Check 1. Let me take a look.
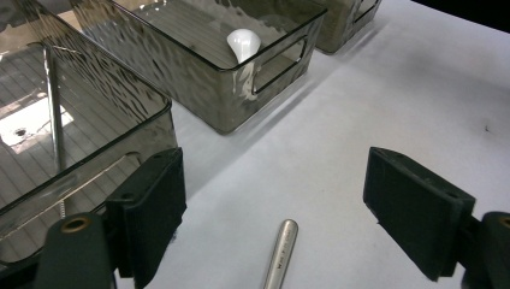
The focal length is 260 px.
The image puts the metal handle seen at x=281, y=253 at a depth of 188 millimetres.
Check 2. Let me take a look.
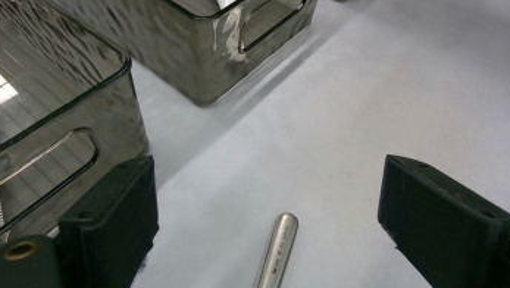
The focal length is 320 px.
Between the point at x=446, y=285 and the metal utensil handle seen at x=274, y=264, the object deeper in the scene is the metal utensil handle seen at x=274, y=264.
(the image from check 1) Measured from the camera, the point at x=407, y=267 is 192 millimetres away.
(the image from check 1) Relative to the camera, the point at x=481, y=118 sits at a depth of 297 millimetres.
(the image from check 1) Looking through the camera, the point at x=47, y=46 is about 297 millimetres away.
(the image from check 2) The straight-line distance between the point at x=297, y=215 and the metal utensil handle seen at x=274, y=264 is 35 millimetres.
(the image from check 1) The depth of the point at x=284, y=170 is 234 millimetres.
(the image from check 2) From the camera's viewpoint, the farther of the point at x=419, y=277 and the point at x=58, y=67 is the point at x=58, y=67.
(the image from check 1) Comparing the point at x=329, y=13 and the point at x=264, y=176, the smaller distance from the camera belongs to the point at x=264, y=176.
